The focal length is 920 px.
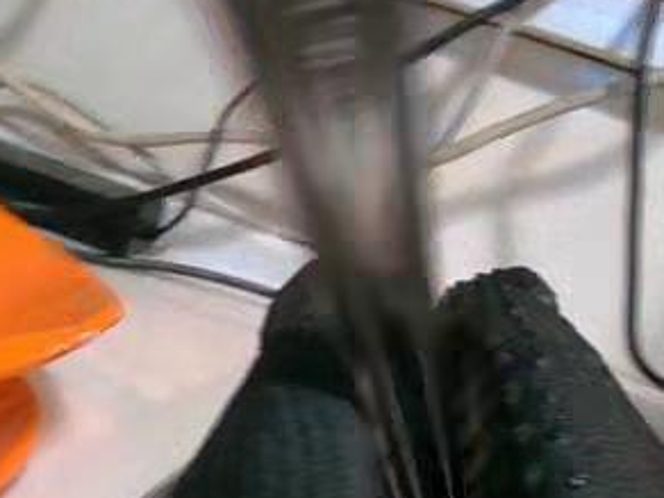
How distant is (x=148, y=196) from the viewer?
52.7cm

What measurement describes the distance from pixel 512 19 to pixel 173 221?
23.7 centimetres

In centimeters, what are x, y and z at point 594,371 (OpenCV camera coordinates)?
(2.2, 1.0, 7.4)

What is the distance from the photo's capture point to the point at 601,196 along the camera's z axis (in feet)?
1.715

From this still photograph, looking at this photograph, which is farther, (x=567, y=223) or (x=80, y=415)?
(x=567, y=223)

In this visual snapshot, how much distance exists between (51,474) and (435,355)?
0.248m

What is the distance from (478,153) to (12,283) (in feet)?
1.021

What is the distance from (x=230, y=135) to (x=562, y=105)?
209 mm

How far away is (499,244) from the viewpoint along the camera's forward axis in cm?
54.1

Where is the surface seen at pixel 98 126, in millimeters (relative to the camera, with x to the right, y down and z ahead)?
(-153, -81, 597)

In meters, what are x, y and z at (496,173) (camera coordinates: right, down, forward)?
(0.098, -0.044, 0.535)

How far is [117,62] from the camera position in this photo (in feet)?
1.937

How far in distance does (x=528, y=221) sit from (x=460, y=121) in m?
0.073

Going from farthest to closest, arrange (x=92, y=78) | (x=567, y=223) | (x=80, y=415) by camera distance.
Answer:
(x=92, y=78) → (x=567, y=223) → (x=80, y=415)

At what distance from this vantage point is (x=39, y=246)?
1.011ft

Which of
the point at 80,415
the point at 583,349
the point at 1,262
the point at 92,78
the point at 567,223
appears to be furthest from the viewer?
the point at 92,78

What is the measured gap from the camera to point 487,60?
0.483 m

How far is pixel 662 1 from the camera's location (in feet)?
1.565

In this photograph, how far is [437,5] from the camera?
52.1 cm

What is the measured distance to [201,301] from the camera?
0.518 meters

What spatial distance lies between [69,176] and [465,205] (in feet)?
0.796

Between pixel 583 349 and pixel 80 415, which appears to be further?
pixel 80 415

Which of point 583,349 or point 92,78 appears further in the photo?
point 92,78
